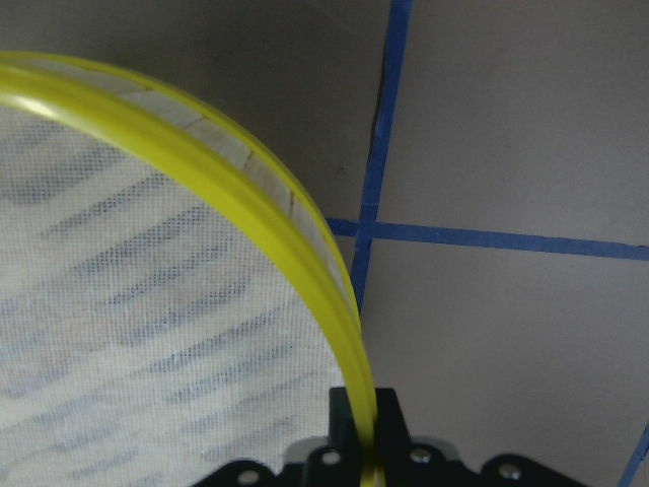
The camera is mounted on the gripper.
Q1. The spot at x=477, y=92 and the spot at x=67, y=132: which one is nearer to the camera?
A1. The spot at x=67, y=132.

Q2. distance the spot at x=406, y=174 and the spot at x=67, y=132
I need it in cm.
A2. About 17.2 cm.

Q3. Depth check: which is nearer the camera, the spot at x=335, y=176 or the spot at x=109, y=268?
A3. The spot at x=109, y=268.

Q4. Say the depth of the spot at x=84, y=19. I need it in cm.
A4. About 21.8 cm.

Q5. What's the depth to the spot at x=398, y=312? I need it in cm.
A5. About 29.2 cm.

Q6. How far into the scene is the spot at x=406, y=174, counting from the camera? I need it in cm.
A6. About 25.8 cm.

